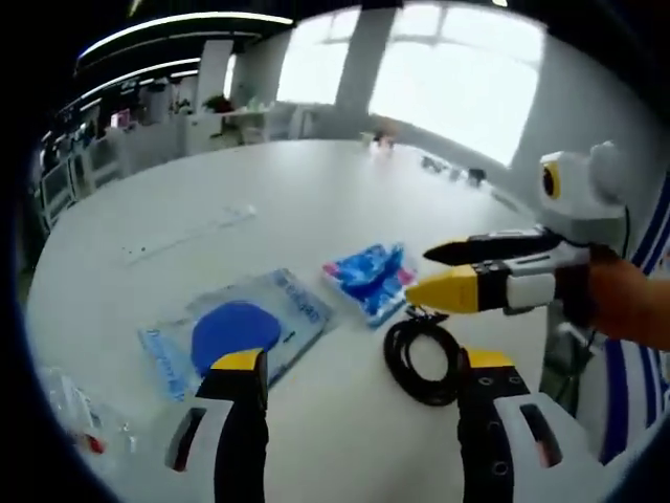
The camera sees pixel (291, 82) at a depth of 114 inches.
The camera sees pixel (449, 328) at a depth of 11 inches.
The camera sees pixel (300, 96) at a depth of 114 inches.
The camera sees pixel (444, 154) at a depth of 78 inches.
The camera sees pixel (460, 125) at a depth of 69 inches.
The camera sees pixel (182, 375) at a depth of 6 inches.
